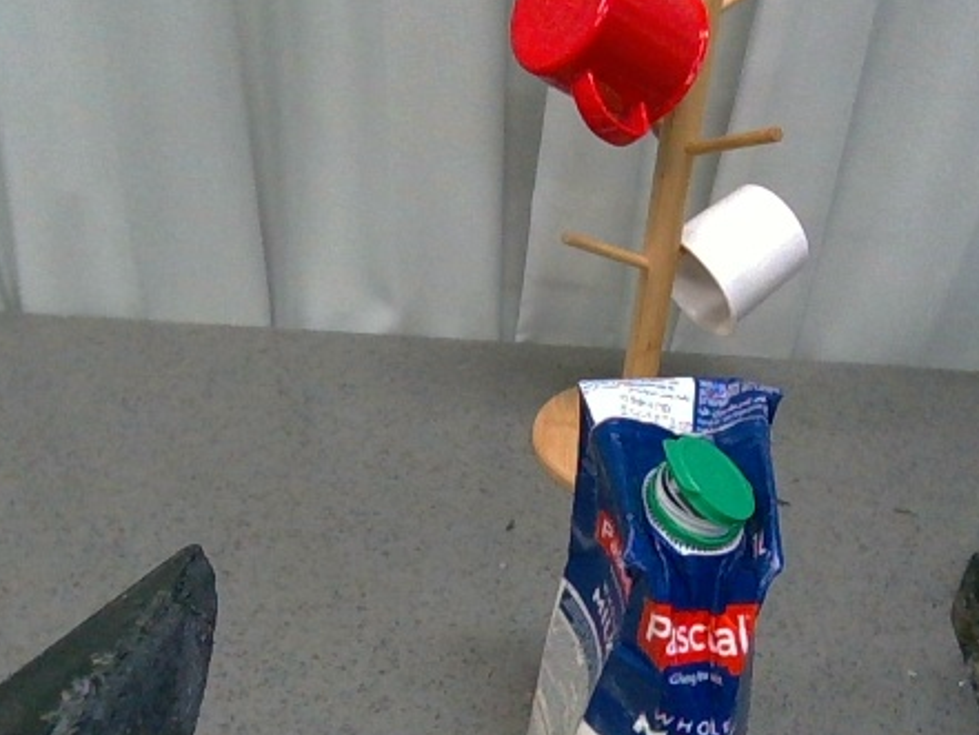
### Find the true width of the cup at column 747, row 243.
6.3cm, roughly.

